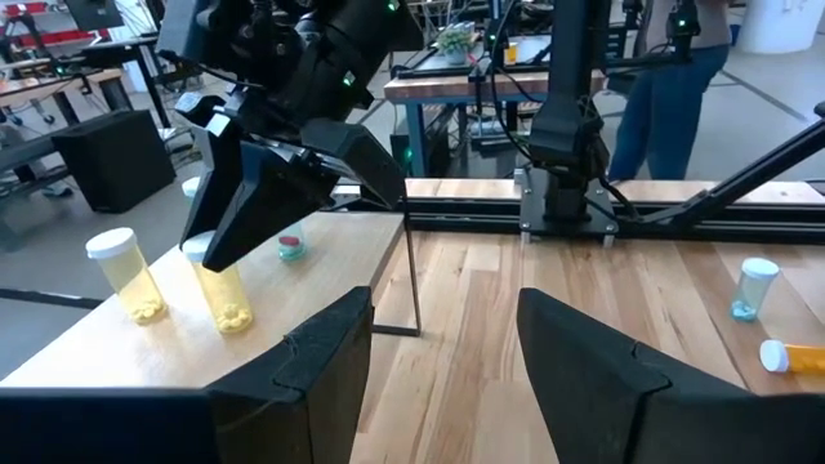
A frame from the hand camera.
A bar sliding in from the left side of the image would reach which one last, the white cap at column 110, row 244 or the yellow bottle at column 786, row 358?
The yellow bottle
If a tool sits on the left side of the yellow bottle at column 786, row 358 in the camera's view and pushes it sideways, will the yellow bottle at column 786, row 358 move away from the gripper?
Yes
Which is safer from a crop that removes the top part of the photo, the white cap at column 110, row 244 or the yellow bottle at column 786, row 358?
The yellow bottle
